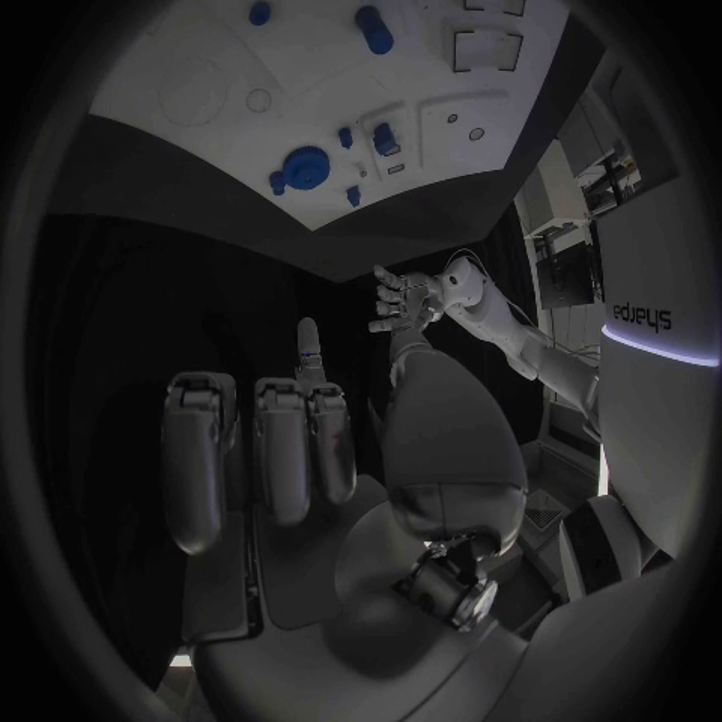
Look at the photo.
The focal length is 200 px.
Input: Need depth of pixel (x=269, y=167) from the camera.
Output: Estimated at 192mm.
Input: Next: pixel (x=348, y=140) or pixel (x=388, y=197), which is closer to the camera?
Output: Pixel (x=348, y=140) is closer to the camera.
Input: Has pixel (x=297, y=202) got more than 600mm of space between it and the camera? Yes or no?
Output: No.
